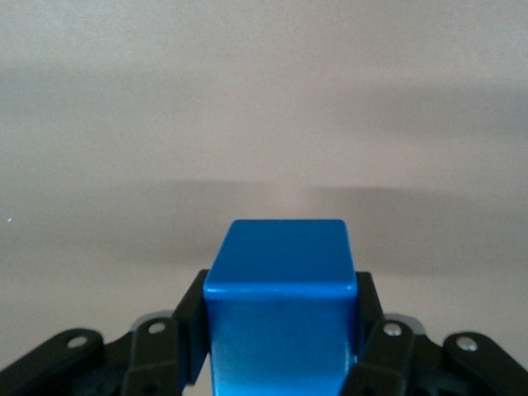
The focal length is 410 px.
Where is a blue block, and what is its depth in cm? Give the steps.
Location: (278, 312)
Opposite edges: (207, 308), (355, 308)
Size in the image = 355 - 207 = 148 px
Actual size ≈ 4.8 cm
Depth = focal length × actual size / size in the image = 410 × 4.8 / 148 = 13.3 cm
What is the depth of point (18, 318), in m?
0.29
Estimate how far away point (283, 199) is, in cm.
26.5
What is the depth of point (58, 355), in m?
0.10
